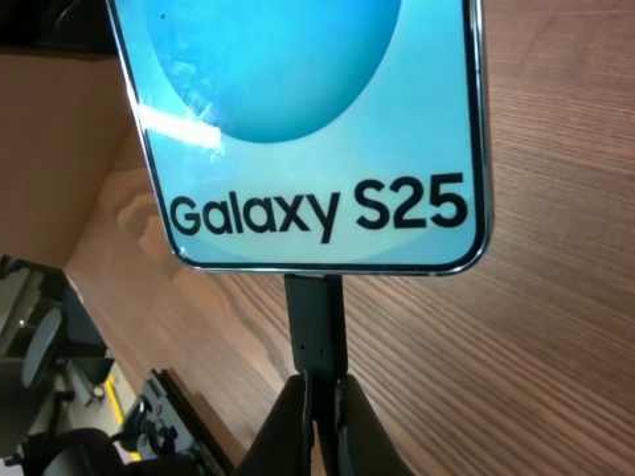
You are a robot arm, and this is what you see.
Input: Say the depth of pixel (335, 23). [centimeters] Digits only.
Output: 7.0
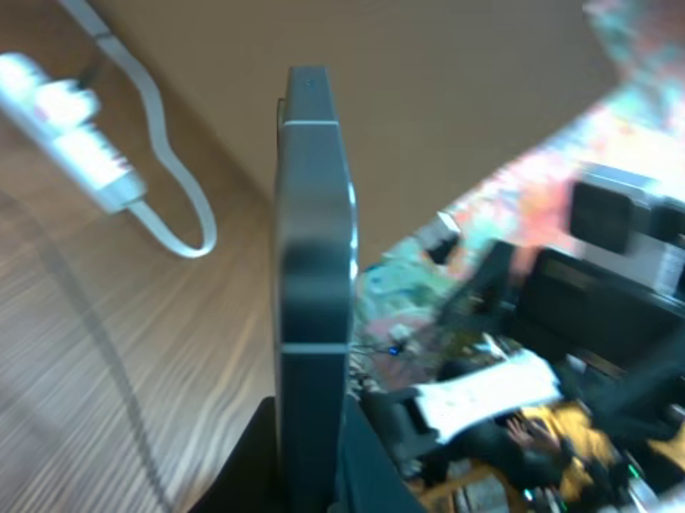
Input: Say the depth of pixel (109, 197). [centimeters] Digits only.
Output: 51.7
